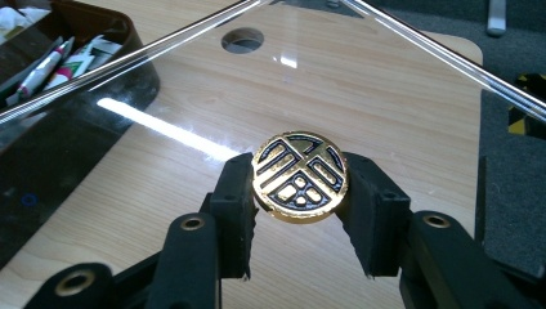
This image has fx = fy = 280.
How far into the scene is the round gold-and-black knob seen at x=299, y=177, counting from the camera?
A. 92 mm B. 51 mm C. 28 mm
A
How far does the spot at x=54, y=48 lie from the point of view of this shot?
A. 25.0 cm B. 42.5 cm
A
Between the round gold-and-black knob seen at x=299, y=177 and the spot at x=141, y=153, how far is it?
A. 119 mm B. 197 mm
B
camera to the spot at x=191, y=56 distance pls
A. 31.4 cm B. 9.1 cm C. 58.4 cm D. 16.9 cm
A
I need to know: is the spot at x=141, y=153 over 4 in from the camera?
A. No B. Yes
B
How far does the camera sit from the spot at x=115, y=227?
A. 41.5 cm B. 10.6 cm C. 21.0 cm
C
